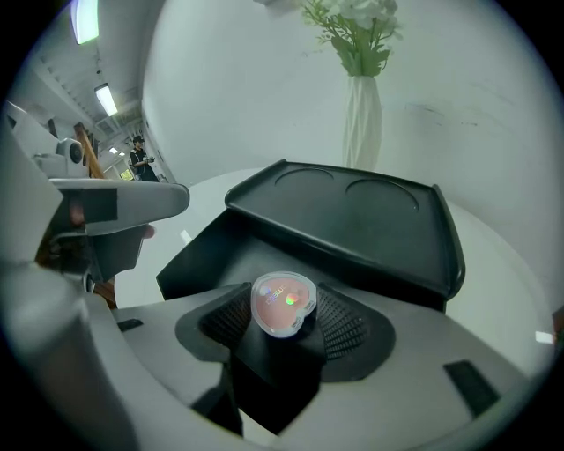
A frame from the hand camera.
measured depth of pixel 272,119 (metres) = 0.374
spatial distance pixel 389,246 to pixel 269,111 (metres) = 0.490
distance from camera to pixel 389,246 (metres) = 0.086
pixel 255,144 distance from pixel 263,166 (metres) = 0.097
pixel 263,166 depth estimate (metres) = 0.542
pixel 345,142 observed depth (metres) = 0.205
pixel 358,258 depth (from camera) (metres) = 0.097
